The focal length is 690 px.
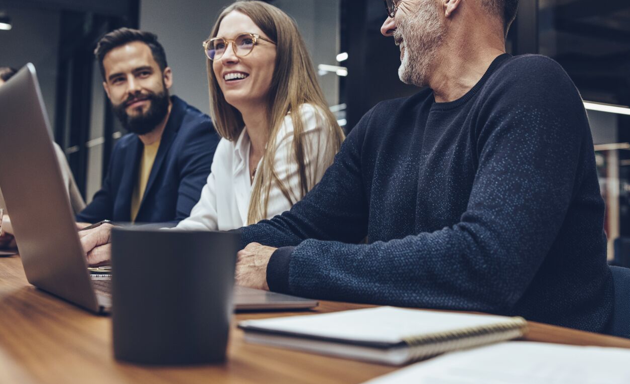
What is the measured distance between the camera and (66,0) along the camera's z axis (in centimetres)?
535

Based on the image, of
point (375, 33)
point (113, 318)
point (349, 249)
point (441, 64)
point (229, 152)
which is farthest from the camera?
point (375, 33)

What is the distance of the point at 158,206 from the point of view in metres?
2.58

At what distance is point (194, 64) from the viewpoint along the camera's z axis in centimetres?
583

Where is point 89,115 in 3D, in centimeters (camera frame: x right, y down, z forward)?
(-194, -66, 599)

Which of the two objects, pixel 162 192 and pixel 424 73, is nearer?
pixel 424 73

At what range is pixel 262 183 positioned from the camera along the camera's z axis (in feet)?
6.02

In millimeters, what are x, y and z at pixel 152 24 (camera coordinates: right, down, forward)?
(-1341, -1378, 5730)

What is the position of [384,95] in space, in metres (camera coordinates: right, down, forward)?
(0.42, -0.59, 4.24)

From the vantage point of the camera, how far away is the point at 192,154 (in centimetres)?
255

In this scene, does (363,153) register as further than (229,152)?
No

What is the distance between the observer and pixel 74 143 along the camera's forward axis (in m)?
6.05

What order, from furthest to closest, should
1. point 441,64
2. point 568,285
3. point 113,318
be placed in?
point 441,64 → point 568,285 → point 113,318

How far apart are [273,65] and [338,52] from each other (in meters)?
2.57

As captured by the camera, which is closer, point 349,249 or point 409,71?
point 349,249

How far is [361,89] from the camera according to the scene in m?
4.35

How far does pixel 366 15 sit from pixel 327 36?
549 mm

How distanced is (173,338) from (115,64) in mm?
2695

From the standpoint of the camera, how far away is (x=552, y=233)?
3.10ft

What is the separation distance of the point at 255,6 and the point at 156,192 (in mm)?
834

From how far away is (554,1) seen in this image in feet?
14.2

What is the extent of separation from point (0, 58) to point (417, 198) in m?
5.41

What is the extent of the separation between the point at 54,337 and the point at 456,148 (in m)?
0.83
